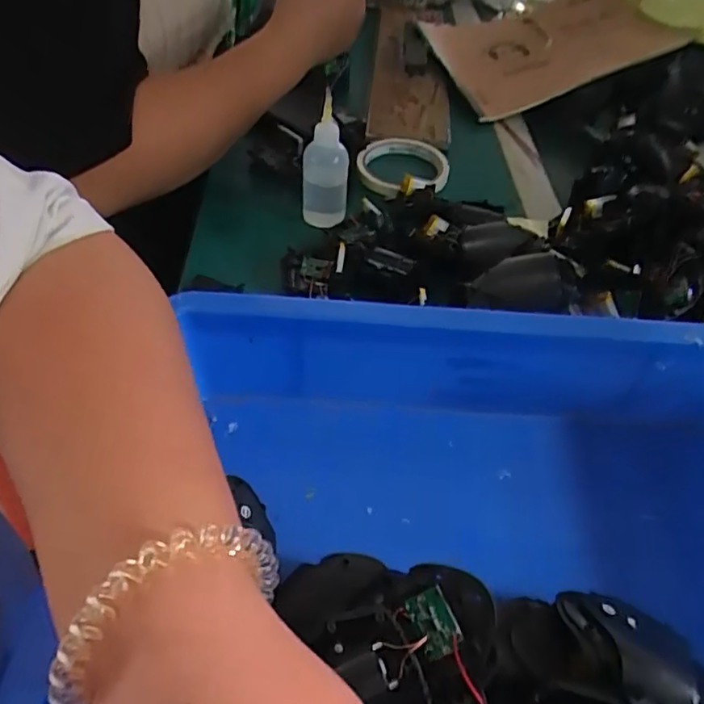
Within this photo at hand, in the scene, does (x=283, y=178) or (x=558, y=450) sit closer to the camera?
(x=558, y=450)

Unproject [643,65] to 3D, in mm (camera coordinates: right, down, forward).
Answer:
(358, -352, 723)

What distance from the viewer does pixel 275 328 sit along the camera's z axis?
1.110 ft

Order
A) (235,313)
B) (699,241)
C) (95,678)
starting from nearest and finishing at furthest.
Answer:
1. (95,678)
2. (235,313)
3. (699,241)

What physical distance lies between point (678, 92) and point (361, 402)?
0.634 m

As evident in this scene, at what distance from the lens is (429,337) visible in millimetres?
336

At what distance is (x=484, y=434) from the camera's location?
1.210 ft

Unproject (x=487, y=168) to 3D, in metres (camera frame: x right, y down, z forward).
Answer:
(0.136, -0.184, 0.590)

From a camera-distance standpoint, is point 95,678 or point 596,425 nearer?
point 95,678

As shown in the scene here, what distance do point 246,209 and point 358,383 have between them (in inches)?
11.67

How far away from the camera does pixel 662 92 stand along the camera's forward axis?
2.372 ft

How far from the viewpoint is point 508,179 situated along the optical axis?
562 millimetres

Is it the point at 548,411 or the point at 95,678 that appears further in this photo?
the point at 548,411

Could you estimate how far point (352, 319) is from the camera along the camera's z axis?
1.101 ft

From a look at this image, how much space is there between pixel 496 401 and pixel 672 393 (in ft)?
0.341

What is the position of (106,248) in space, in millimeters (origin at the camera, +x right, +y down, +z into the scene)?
(-110, -47, 265)

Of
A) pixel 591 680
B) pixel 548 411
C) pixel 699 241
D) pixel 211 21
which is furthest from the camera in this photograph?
pixel 211 21

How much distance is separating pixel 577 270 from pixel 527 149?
217mm

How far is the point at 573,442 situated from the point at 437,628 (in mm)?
161

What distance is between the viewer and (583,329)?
1.101 ft

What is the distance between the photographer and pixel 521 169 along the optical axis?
63.1 centimetres

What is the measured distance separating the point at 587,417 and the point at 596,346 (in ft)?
0.170

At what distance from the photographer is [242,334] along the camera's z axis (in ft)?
1.116
